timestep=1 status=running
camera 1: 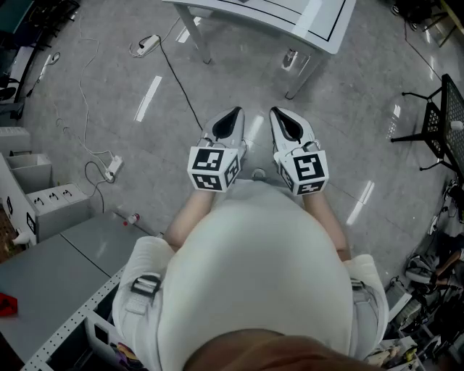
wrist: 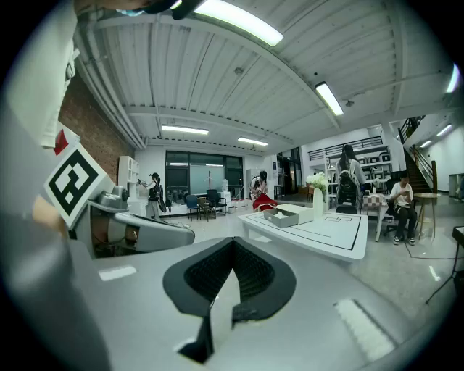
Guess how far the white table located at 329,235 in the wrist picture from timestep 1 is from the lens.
about 0.4 m
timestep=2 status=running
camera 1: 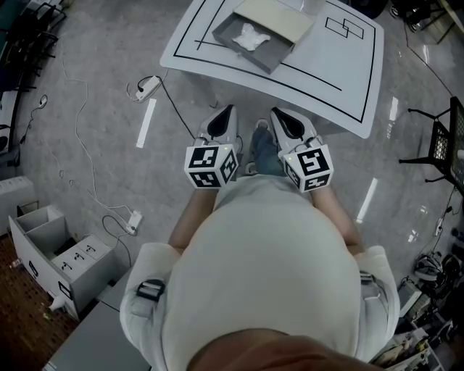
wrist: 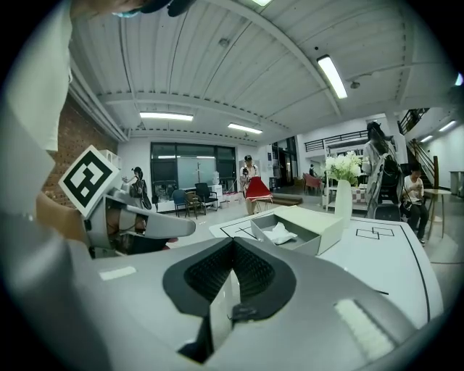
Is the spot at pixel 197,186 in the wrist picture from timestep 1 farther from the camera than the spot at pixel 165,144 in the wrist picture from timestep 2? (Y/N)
Y
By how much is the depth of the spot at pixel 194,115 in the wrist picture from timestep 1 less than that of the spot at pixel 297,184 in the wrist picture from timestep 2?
2.9 m
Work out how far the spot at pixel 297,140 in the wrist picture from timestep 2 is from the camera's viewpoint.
about 4.9 m
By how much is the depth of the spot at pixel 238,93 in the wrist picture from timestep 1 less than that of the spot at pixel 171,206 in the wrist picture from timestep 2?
1.6 m
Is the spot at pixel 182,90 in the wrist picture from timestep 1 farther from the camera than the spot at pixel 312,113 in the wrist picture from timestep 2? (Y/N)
N
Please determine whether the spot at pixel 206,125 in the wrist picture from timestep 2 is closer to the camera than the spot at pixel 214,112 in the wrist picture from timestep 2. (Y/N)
N
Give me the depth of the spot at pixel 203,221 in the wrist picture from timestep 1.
about 3.2 m
